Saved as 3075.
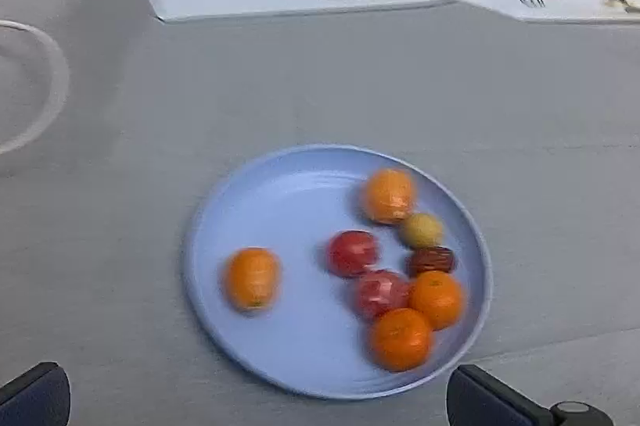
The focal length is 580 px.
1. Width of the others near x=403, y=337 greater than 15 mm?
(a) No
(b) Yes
b
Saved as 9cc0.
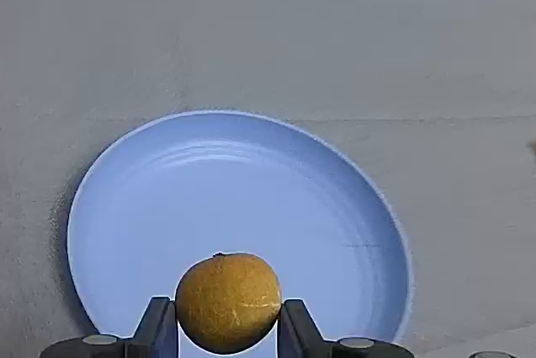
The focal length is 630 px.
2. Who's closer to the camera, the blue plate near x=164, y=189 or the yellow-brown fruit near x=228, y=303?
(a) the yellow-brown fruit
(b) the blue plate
a
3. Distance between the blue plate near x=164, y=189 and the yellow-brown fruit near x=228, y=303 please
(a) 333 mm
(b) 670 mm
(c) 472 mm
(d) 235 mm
d
